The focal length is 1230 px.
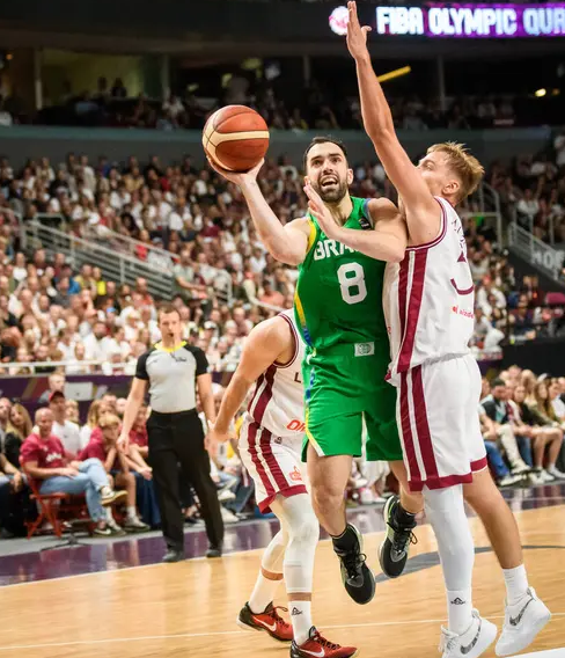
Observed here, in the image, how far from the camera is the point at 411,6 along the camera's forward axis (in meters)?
27.0

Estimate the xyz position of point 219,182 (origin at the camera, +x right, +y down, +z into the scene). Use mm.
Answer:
(-1202, -2790, 23417)

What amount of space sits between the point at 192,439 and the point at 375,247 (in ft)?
18.3

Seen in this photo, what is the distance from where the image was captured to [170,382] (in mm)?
10243

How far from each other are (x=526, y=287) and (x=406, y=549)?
1657 centimetres

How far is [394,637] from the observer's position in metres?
6.17

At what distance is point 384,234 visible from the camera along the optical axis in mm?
5125

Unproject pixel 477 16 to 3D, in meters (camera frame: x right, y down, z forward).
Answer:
(4.38, -7.00, 27.57)

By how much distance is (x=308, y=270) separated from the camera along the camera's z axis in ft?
18.1

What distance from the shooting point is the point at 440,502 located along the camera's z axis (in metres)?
5.01

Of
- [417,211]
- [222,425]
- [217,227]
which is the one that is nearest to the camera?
[417,211]

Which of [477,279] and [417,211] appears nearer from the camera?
[417,211]

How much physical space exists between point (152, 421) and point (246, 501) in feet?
10.3

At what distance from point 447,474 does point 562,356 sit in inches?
601

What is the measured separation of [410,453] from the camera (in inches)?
199

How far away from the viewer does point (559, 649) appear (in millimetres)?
5380

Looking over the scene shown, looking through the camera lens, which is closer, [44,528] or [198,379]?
[198,379]

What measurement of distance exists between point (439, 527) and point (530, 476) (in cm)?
1109

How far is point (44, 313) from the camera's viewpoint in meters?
16.0

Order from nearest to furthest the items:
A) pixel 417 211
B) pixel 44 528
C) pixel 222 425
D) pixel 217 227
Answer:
pixel 417 211, pixel 222 425, pixel 44 528, pixel 217 227

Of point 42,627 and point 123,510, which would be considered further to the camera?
point 123,510

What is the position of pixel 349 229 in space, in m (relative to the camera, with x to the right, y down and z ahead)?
(0.28, -0.41, 5.10)

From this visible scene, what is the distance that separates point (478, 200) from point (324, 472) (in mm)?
22029
